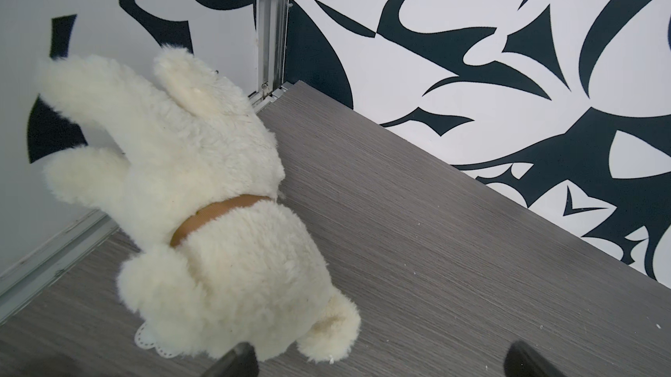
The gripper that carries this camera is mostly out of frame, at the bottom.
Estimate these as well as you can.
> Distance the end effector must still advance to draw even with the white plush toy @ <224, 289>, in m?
approx. 0.057 m
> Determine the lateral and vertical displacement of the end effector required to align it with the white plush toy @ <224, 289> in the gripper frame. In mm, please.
89 mm left, 21 mm down
